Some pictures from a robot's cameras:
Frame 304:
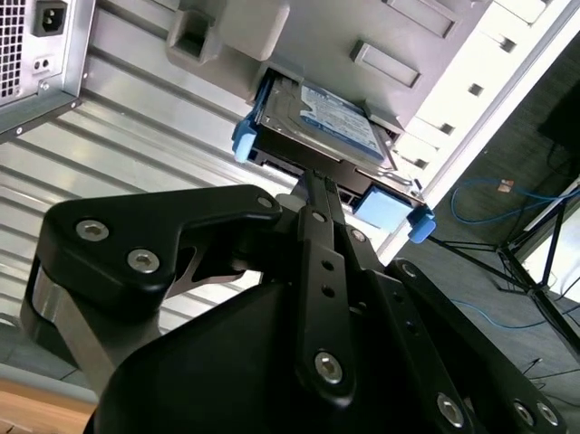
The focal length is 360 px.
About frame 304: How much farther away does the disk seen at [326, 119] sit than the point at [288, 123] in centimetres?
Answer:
3.9
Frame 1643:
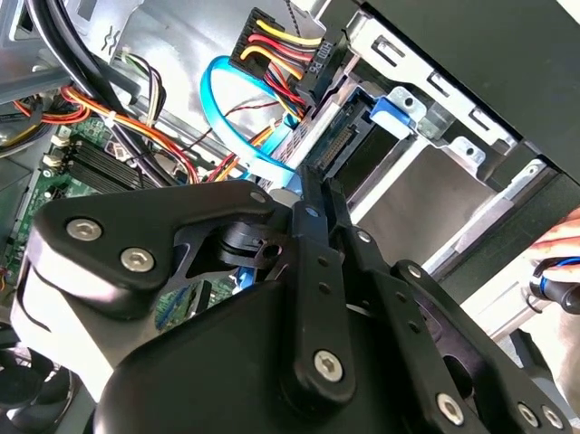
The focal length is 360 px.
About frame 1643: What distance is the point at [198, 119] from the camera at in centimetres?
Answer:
30.5
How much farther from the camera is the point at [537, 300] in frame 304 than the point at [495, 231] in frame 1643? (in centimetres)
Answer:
88.6
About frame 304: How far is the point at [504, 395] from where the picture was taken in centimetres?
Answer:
7.8
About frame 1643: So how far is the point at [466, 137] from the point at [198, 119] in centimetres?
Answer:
22.2
